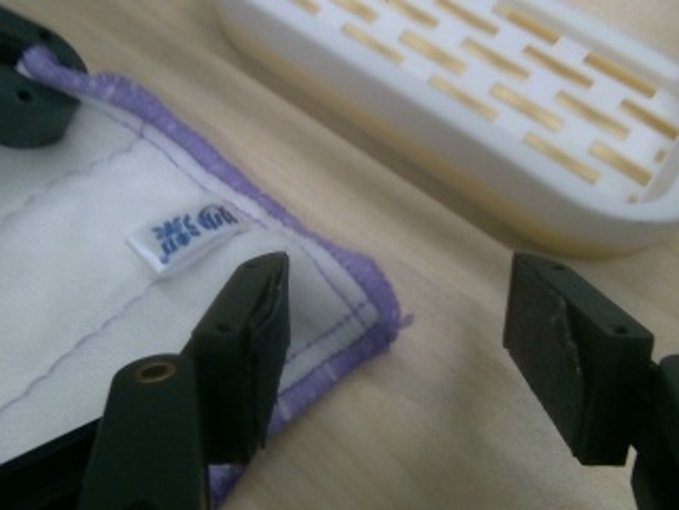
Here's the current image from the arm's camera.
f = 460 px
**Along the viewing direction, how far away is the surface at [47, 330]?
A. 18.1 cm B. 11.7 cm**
B. 11.7 cm

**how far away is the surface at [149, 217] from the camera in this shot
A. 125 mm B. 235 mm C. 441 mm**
A. 125 mm

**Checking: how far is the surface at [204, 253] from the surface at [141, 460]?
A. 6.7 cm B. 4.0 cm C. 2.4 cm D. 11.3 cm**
A. 6.7 cm

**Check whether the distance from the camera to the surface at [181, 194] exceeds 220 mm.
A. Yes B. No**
B. No

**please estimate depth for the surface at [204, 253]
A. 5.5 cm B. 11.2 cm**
B. 11.2 cm

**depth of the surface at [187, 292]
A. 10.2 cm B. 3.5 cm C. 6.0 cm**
A. 10.2 cm

